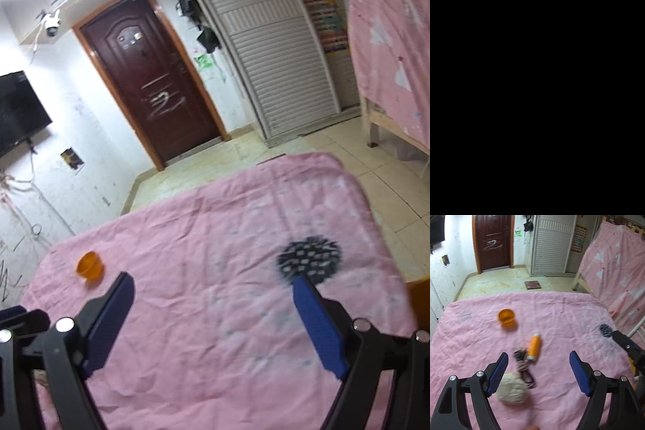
How far back from the lens is pixel 54,49 (feet)? No need to be exact. 5 ft
how far is it pixel 299,267 to pixel 172,156
In feet, please. No need to be exact. 9 ft
Which lies at the greater depth: pixel 242,310 or pixel 187,120? pixel 187,120
Say the depth of pixel 172,156. In feet, please. No need to be exact. 9 ft
